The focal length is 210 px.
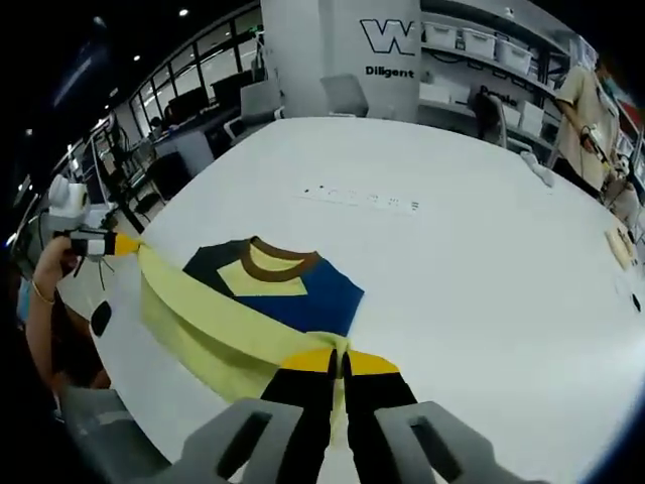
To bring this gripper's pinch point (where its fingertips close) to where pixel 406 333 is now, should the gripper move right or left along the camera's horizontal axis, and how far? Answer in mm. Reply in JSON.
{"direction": "right", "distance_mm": 78}

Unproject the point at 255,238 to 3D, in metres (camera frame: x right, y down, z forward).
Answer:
(-0.143, -0.026, 0.362)

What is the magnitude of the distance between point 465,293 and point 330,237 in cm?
23.3

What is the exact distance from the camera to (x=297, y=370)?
0.278ft

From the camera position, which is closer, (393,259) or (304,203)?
(393,259)

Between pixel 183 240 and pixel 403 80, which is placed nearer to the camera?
pixel 183 240

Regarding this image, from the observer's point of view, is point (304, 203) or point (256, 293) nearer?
point (256, 293)

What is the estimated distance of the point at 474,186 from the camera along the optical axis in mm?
430

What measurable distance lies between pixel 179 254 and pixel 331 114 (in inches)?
65.24

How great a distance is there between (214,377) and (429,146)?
770 mm

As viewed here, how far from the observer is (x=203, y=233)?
39.7 centimetres

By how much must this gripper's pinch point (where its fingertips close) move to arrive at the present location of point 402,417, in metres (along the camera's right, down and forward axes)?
(0.011, -0.002, -0.076)

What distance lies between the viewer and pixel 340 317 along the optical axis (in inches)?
10.21

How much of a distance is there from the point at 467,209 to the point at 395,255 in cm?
21.3

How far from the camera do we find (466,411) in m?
0.164

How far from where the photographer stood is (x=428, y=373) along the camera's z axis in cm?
20.6

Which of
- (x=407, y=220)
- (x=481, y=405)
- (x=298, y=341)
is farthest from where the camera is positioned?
(x=407, y=220)

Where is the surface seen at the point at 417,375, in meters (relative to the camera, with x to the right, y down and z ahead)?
(0.097, 0.145, 0.207)

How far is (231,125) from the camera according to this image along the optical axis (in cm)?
163.6

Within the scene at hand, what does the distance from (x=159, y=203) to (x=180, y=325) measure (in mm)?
2923

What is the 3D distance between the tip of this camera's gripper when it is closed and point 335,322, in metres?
0.132

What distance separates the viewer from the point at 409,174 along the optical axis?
46.3cm

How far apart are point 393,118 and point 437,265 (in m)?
2.370

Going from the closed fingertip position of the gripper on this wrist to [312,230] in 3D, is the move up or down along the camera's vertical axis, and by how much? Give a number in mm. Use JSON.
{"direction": "up", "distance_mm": 94}

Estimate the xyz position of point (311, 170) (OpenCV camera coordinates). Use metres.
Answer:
(-0.058, -0.205, 0.503)

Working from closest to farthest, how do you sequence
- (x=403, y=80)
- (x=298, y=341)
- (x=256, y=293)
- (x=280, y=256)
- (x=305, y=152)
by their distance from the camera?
(x=298, y=341) → (x=256, y=293) → (x=280, y=256) → (x=305, y=152) → (x=403, y=80)

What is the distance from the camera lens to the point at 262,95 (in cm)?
161.8
